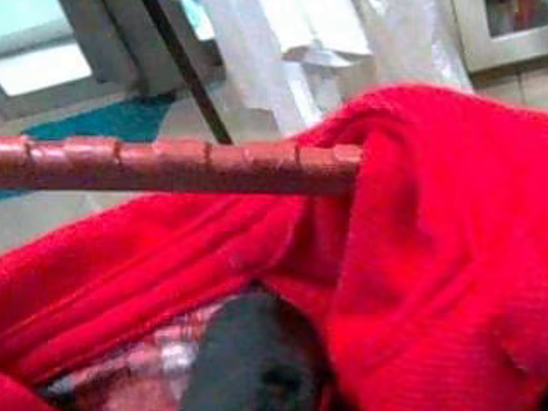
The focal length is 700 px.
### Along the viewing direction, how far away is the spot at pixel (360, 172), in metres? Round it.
The camera is 0.08 metres from the spot at pixel (360, 172).

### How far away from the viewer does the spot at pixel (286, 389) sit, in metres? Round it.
The camera is 0.07 metres from the spot at pixel (286, 389).

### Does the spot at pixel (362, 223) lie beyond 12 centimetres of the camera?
no

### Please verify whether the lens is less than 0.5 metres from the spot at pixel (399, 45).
no

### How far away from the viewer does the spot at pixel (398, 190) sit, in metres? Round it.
The camera is 0.08 metres from the spot at pixel (398, 190).

